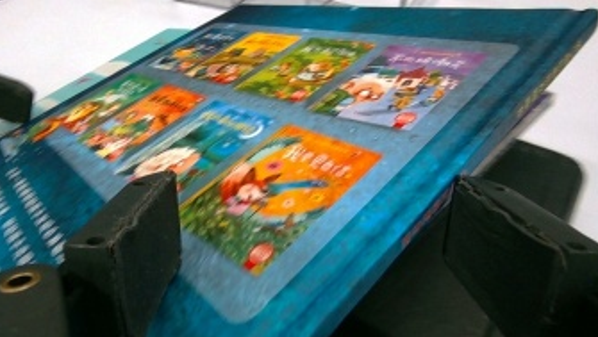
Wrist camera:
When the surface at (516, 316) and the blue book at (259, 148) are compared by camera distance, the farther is the blue book at (259, 148).
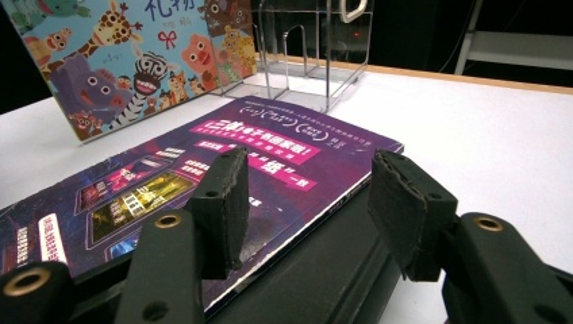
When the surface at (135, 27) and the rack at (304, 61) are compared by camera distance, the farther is the rack at (304, 61).
